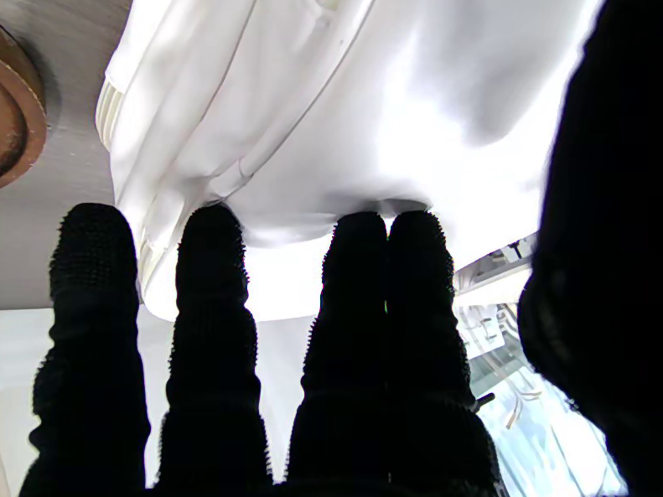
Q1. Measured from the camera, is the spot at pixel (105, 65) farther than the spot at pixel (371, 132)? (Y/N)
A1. Y

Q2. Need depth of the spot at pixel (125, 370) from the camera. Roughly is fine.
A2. 9 cm

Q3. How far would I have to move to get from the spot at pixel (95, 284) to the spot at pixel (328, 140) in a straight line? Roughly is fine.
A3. 6 cm

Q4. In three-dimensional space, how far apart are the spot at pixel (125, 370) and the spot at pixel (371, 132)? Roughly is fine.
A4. 7 cm

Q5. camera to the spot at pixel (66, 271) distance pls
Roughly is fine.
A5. 9 cm

